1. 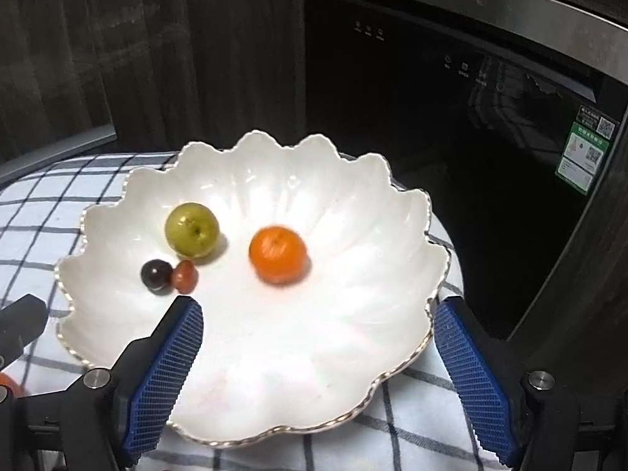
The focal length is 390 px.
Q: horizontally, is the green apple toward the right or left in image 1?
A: Left
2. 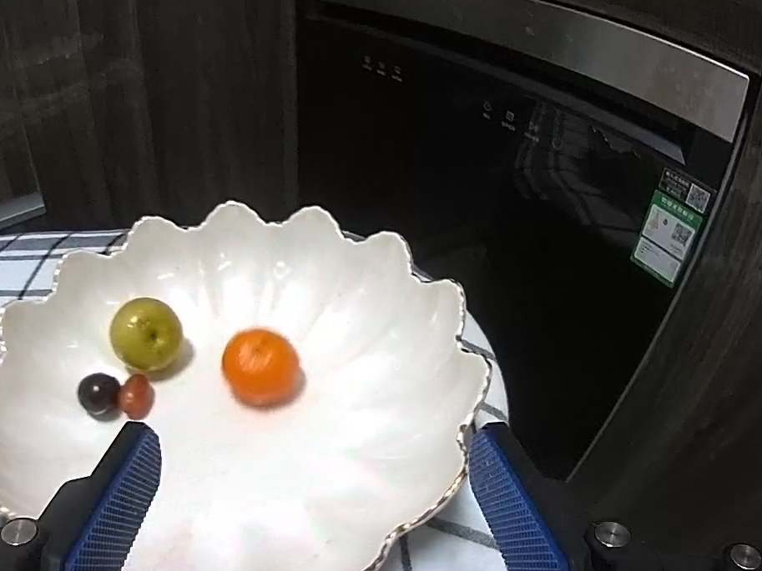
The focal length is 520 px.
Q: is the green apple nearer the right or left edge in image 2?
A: Left
